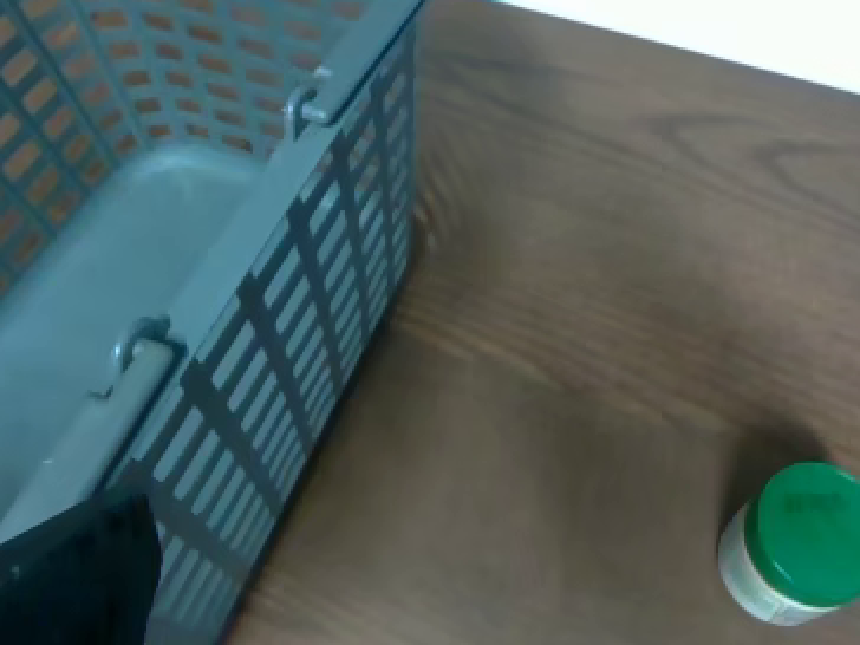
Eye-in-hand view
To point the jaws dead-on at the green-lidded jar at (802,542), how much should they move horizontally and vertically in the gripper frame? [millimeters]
right 139 millimeters, down 216 millimeters
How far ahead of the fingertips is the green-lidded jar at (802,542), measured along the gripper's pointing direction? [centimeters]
approximately 20.2 centimeters
